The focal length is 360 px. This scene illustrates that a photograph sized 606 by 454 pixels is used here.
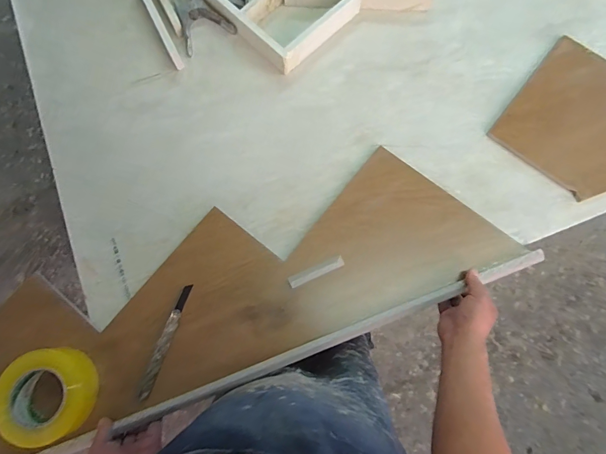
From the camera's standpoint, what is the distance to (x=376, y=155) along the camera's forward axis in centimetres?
68.4

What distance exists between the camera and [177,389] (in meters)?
0.581

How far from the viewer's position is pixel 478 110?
2.322ft

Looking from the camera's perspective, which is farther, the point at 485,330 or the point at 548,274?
the point at 548,274

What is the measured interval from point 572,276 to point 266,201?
1548 millimetres

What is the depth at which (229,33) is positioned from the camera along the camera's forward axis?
2.455ft

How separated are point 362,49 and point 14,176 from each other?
1.665 meters

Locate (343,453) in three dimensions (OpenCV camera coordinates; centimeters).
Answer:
(3.7, 21.1, 33.8)

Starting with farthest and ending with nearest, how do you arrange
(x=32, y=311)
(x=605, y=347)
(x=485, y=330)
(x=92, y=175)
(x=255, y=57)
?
(x=605, y=347) → (x=255, y=57) → (x=92, y=175) → (x=32, y=311) → (x=485, y=330)

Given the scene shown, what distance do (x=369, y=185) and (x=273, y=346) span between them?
1.089ft

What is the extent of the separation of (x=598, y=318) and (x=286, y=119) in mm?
1620

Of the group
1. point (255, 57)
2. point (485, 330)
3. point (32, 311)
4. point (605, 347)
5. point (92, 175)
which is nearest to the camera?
point (485, 330)

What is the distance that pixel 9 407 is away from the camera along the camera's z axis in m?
0.526

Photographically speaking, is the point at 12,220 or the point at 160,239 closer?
the point at 160,239

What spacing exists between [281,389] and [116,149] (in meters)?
0.528

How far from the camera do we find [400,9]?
0.755 metres

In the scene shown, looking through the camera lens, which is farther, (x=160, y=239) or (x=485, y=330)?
(x=160, y=239)

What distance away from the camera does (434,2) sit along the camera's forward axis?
0.769m

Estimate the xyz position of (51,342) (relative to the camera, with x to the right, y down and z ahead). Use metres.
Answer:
(-0.415, 0.191, 0.601)

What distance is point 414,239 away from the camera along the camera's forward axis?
2.113ft

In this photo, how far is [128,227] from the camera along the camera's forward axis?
65.5 centimetres

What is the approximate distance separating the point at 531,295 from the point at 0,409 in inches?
65.94

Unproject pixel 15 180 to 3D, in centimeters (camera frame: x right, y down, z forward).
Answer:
(-128.1, -20.9, 162.0)
